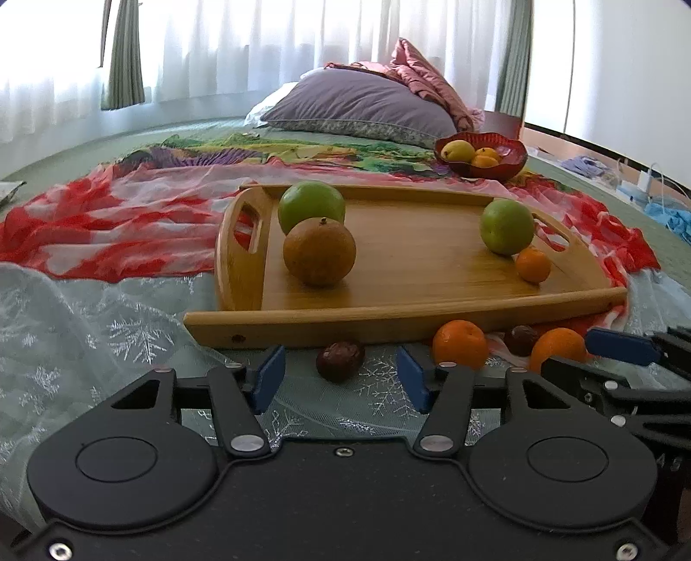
Q: If you tore the picture into two strips with a vertical tear separating the small tangerine at 534,266 from the dark plum, which strip would the dark plum be on, the right or left strip?
A: left
Q: Which side edge, right or left, could the small tangerine at 534,266 reach with the shorter sideways trip?
A: right
Q: Rotate this image 180 degrees: would the dark plum then appear higher than the brown-orange fruit at 320,253?
A: yes
Q: In a top-bottom mirrored copy of this photo, which side shows the red bowl at 505,166, left or right?
A: right
Q: With scissors working up from the picture's bottom, which of the dark plum or the small tangerine at 534,266 do they reach first?
A: the dark plum
